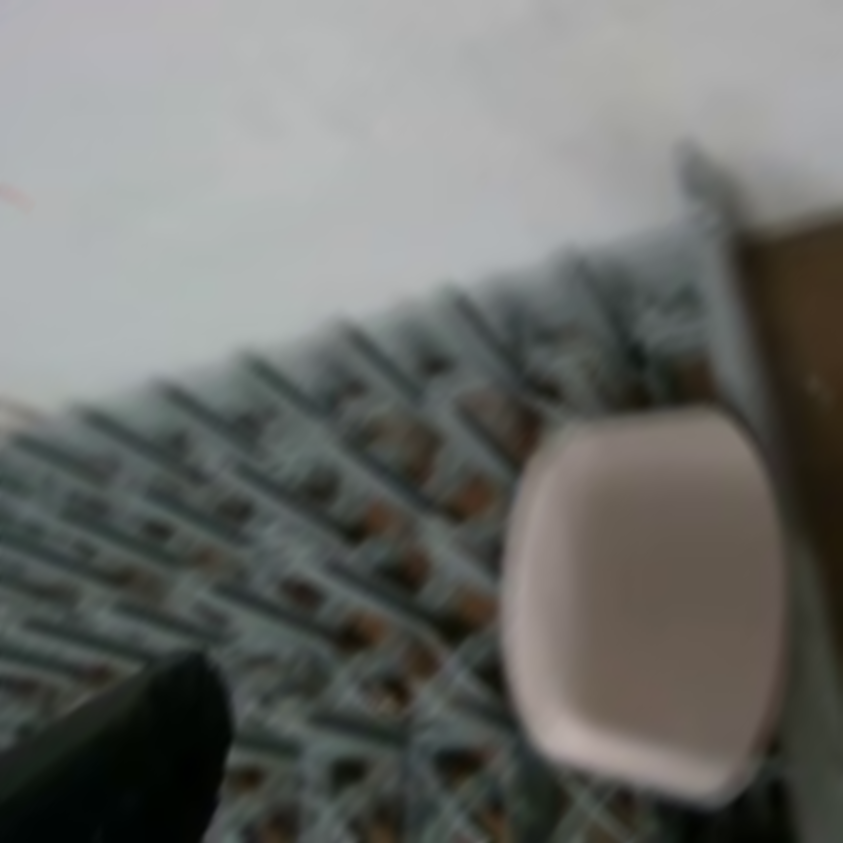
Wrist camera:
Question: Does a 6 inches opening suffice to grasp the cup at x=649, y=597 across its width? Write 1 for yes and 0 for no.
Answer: 1

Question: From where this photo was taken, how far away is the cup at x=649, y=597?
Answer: 7.7 inches, roughly.

